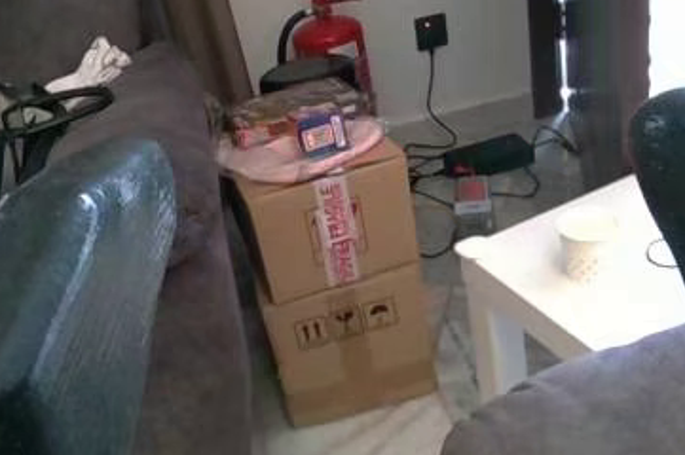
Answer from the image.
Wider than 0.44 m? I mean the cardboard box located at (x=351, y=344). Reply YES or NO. NO.
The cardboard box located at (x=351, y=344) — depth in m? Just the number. 1.141
